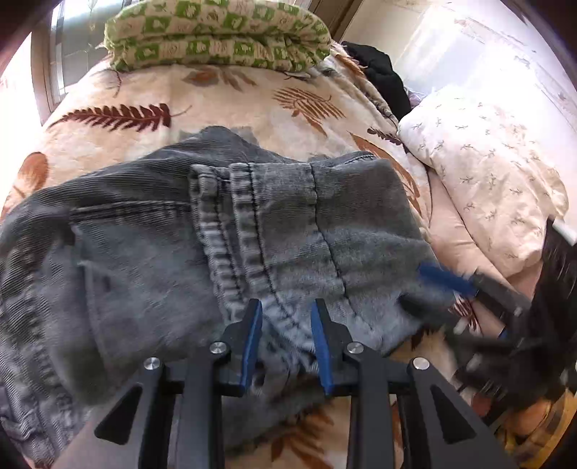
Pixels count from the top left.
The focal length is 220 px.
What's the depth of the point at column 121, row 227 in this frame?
4.1in
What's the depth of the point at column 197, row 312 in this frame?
4.4in
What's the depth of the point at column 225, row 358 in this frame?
2.8in
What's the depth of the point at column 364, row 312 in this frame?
6.0in
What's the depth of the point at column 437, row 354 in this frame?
7.3in
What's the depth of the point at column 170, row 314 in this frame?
4.0in
